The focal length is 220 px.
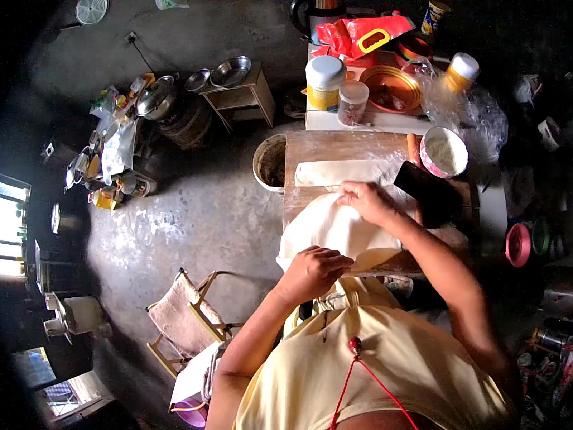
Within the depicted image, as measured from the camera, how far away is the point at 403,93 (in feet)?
1.724

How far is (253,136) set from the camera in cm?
156.3

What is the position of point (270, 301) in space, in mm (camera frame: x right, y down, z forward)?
(-30, 146, 355)

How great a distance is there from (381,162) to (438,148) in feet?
0.573

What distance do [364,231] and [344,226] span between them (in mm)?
49

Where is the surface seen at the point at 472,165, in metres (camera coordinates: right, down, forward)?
(0.529, -0.151, 0.456)

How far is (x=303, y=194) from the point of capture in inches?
21.02

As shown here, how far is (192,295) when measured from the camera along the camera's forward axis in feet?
3.584

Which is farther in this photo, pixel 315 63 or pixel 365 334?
pixel 315 63

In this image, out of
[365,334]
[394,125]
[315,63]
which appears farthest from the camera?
[394,125]

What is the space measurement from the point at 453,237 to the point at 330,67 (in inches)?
20.67

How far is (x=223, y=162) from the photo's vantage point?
1.641m

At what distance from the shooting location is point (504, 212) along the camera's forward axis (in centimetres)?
43.2

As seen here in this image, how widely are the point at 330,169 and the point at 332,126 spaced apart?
147 millimetres

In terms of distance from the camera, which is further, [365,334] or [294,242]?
[294,242]

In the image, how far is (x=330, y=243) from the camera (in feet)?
1.604

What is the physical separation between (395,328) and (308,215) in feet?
1.023

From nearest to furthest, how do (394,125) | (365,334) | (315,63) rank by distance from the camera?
(365,334) < (315,63) < (394,125)

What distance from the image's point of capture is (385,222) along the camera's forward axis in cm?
37.5

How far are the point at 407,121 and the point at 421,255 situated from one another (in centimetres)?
41.3

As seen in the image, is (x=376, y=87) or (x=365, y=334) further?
(x=376, y=87)

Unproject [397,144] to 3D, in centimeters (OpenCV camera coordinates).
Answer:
(29.0, -19.1, 51.2)

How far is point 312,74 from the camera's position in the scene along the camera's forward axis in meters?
0.458
